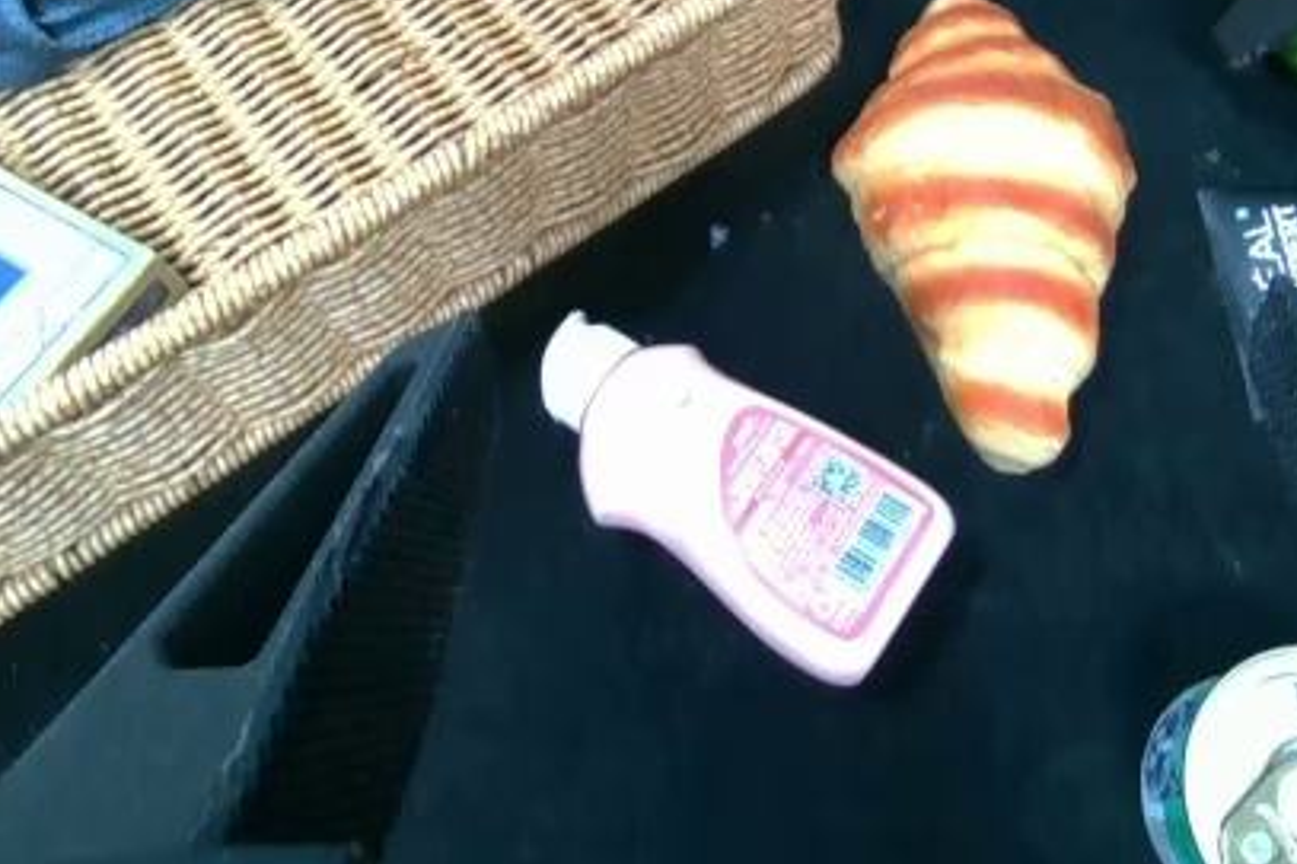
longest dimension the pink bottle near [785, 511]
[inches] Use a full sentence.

Measured end to end, the pink bottle near [785, 511] is approximately 4.3 inches.

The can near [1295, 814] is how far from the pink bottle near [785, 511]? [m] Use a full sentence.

The straight-line distance between the pink bottle near [785, 511] and the can near [1295, 814] is 0.131 meters.

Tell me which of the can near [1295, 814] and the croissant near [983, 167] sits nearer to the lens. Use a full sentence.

Between the can near [1295, 814] and the croissant near [983, 167], the one more in the foreground is the can.

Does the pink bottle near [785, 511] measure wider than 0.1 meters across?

no

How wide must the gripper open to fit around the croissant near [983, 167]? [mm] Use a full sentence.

The croissant near [983, 167] measures 76 millimeters across.

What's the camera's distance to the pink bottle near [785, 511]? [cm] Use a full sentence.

The distance between the lens and the pink bottle near [785, 511] is 24.9 centimeters.

